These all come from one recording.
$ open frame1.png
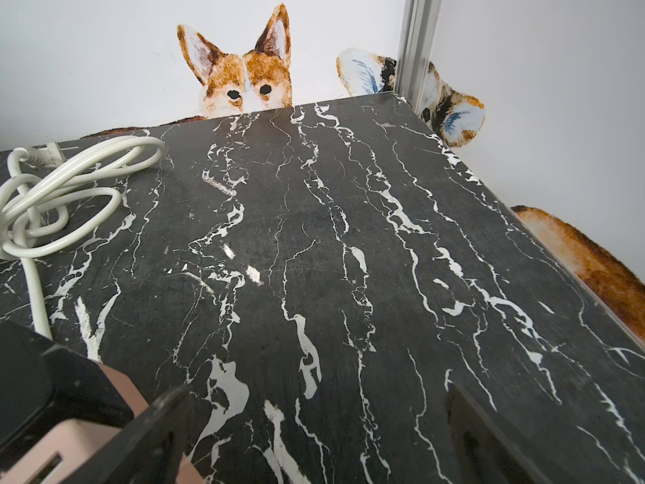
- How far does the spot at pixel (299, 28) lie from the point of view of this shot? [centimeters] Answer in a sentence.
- As far as I can tell, the spot at pixel (299, 28) is 36.4 centimetres from the camera.
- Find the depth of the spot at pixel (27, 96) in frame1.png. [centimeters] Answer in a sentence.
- As far as I can tell, the spot at pixel (27, 96) in frame1.png is 34.9 centimetres from the camera.
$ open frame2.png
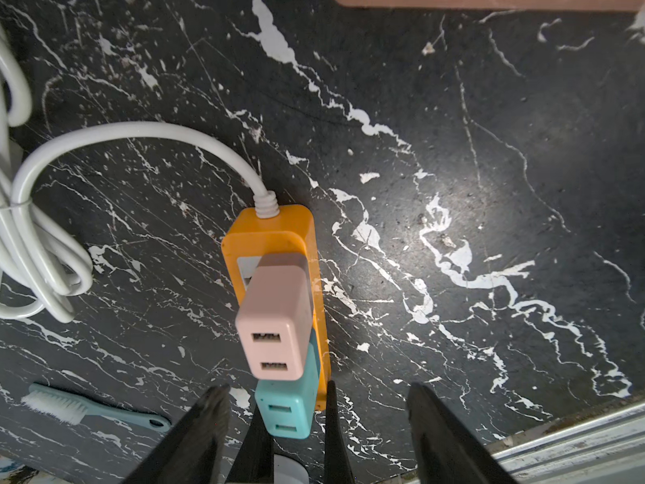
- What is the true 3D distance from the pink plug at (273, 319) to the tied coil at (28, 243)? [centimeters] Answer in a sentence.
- As the crow flies, the pink plug at (273, 319) to the tied coil at (28, 243) is 15.8 centimetres.
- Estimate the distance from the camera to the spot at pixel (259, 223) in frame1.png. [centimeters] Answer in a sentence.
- The spot at pixel (259, 223) in frame1.png sits 25.0 centimetres from the camera.
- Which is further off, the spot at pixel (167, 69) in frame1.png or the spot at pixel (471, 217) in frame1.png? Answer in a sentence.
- Comparing the spot at pixel (167, 69) in frame1.png with the spot at pixel (471, 217) in frame1.png, the object at greater depth is the spot at pixel (167, 69) in frame1.png.
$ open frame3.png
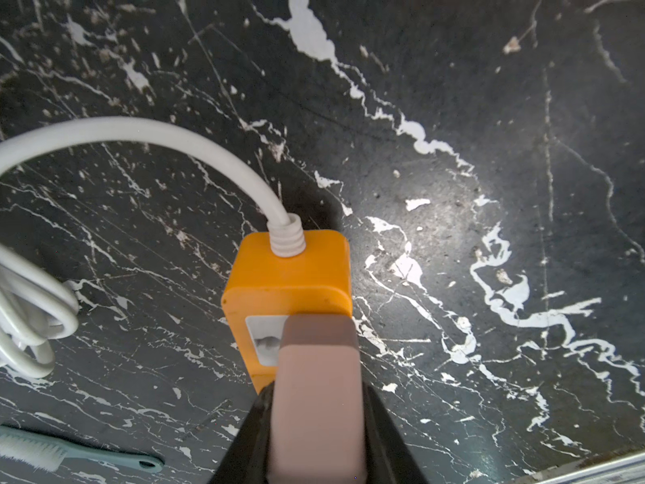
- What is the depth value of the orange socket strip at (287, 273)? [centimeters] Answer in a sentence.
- The range from the camera to the orange socket strip at (287, 273) is 9.9 centimetres.
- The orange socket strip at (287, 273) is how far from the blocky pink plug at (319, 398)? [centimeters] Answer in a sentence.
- Between the blocky pink plug at (319, 398) and the orange socket strip at (287, 273), the distance is 4.0 centimetres.
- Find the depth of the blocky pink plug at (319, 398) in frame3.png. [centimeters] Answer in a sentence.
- The blocky pink plug at (319, 398) in frame3.png lies at roughly 7.8 centimetres from the camera.
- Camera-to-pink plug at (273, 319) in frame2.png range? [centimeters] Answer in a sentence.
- The estimated depth of the pink plug at (273, 319) in frame2.png from the camera is 10.9 centimetres.
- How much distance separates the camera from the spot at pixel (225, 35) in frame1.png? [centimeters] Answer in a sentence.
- The camera is separated from the spot at pixel (225, 35) in frame1.png by 35.2 centimetres.
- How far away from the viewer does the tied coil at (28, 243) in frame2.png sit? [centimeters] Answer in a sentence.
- The camera sees the tied coil at (28, 243) in frame2.png at a depth of 15.2 centimetres.
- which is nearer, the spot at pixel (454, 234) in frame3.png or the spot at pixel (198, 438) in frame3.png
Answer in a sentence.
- Of the spot at pixel (454, 234) in frame3.png and the spot at pixel (198, 438) in frame3.png, the shallower in depth is the spot at pixel (454, 234) in frame3.png.
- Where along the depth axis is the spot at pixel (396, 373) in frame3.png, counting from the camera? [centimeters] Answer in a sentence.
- The photo places the spot at pixel (396, 373) in frame3.png at a depth of 18.5 centimetres.
